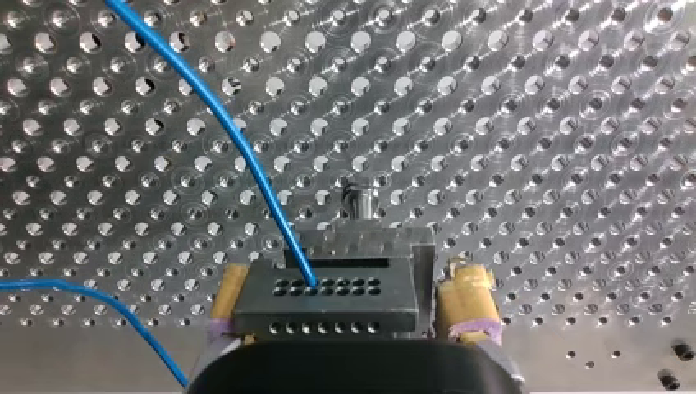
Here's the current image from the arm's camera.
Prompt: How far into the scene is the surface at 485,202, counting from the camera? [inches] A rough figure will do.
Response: The z-distance from the camera to the surface at 485,202 is 10 inches.

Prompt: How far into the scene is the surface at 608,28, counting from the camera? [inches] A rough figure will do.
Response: The z-distance from the camera to the surface at 608,28 is 8 inches.

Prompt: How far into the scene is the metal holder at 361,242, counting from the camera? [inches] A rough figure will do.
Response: The z-distance from the camera to the metal holder at 361,242 is 5 inches.

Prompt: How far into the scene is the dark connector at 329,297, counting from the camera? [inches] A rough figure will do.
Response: The z-distance from the camera to the dark connector at 329,297 is 4 inches.

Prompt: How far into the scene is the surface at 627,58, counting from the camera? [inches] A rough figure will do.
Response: The z-distance from the camera to the surface at 627,58 is 9 inches.

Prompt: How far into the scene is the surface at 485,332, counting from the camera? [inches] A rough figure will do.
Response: The z-distance from the camera to the surface at 485,332 is 4 inches.

